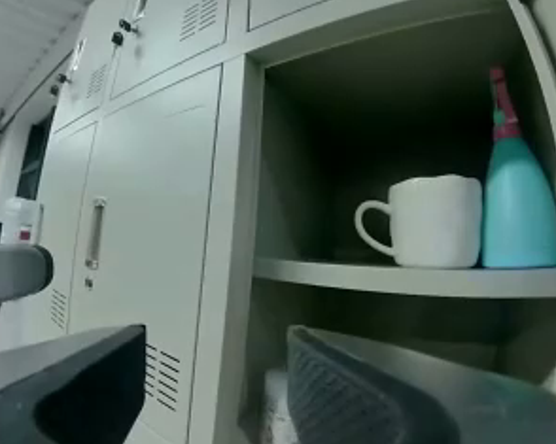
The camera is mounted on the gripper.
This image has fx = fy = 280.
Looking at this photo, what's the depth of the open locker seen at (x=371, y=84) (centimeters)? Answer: Approx. 31.1 centimeters
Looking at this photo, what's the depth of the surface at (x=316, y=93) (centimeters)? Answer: Approx. 33.9 centimeters
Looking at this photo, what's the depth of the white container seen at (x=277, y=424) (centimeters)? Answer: Approx. 25.6 centimeters
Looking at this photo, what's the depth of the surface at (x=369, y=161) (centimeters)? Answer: Approx. 54.0 centimeters
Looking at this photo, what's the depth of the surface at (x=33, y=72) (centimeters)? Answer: Approx. 220.5 centimeters
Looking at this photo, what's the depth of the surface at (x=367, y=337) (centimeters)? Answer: Approx. 56.9 centimeters
